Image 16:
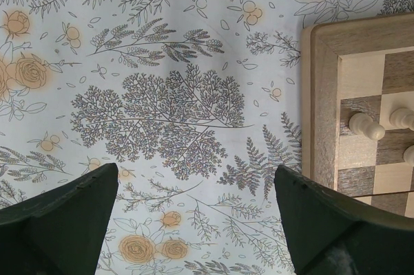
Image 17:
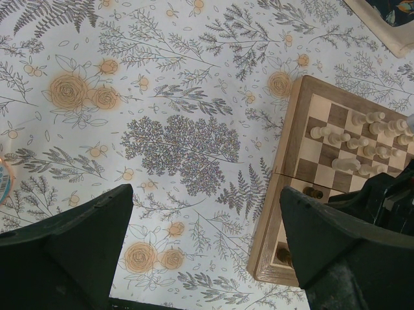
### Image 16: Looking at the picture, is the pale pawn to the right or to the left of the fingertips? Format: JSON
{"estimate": "right"}

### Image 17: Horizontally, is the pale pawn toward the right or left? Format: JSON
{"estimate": "right"}

